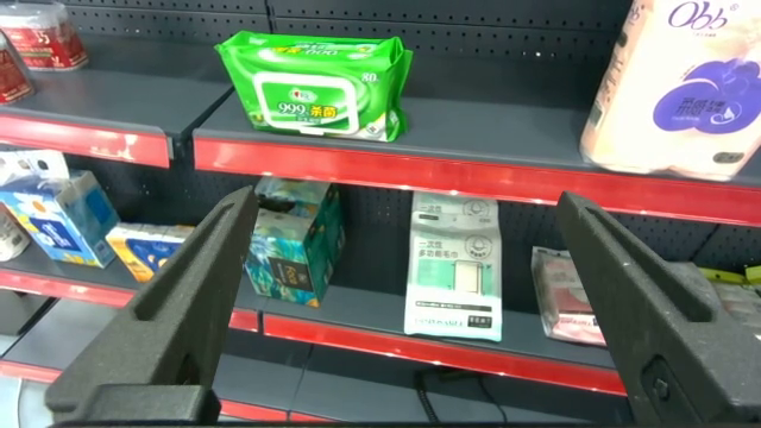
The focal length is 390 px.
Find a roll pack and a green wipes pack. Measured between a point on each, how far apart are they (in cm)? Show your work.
Roll pack: at (672, 88), depth ≈ 34.9 cm
Green wipes pack: at (316, 87), depth ≈ 39.7 cm
Difference in the image plane ≈ 32.5 cm
Depth difference = 39.7 - 34.9 = 4.8 cm
Distance = √(difference in the image plane² + depth difference²) = √(32.5² + 4.8²) = 32.9 cm
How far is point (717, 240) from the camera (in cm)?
74.9
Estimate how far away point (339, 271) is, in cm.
76.9
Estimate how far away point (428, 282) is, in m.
0.683
